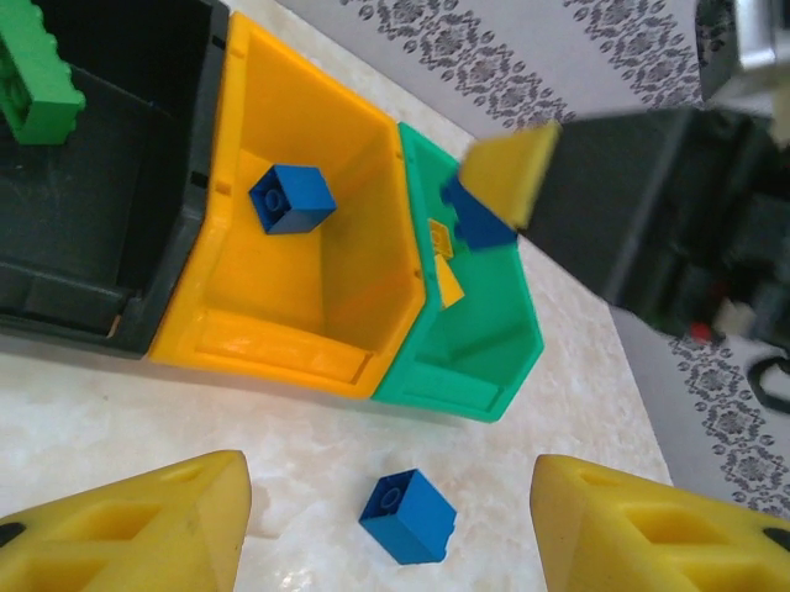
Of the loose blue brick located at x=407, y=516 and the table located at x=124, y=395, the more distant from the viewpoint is the loose blue brick.
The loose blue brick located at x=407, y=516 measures 54 mm across.
